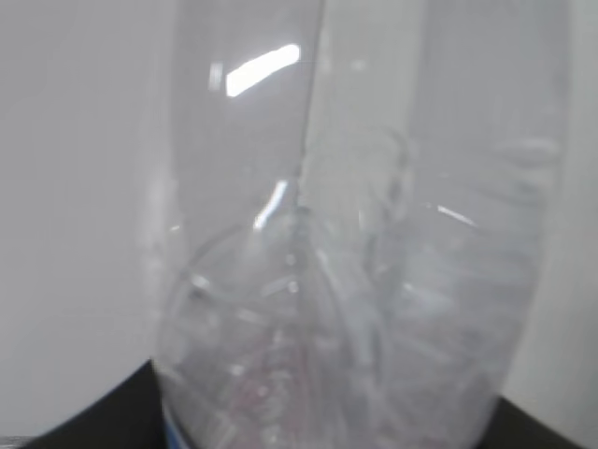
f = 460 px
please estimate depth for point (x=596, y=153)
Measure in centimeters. 21.0
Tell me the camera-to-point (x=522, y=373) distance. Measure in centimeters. 27.1
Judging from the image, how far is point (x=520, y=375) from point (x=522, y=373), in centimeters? 0.2
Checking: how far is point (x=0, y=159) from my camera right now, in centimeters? 26.6
